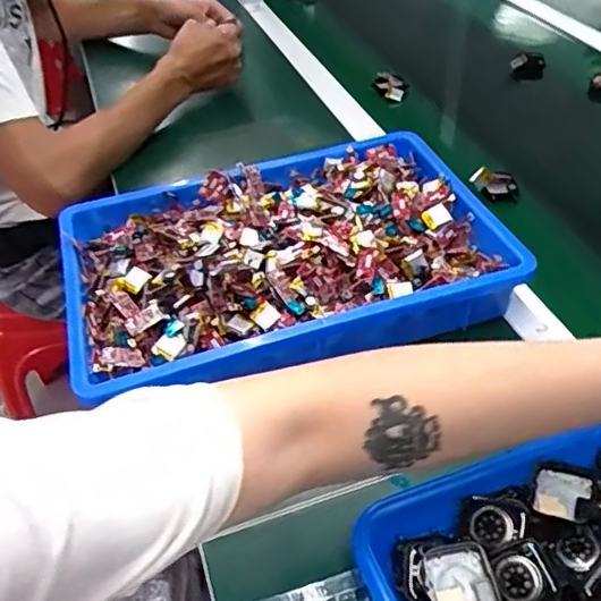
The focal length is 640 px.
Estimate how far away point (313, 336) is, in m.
0.541
